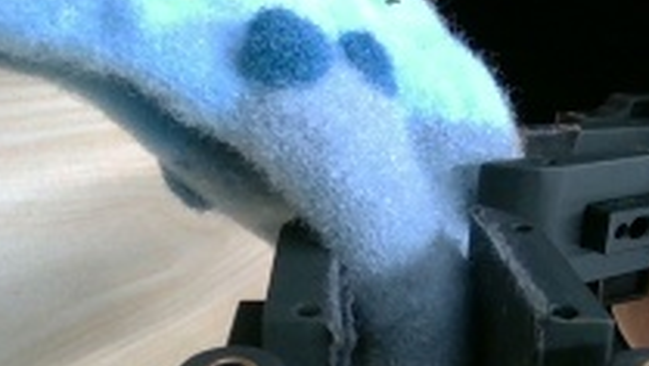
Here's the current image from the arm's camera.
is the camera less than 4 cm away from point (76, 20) No.
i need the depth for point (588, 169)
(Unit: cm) Around 10.5 cm.
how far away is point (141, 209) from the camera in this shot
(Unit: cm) Around 26.2 cm.
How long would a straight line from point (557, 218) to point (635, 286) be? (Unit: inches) Around 2.4 in.
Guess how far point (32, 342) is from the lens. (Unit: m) Around 0.206 m.
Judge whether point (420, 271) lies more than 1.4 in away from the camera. Yes.
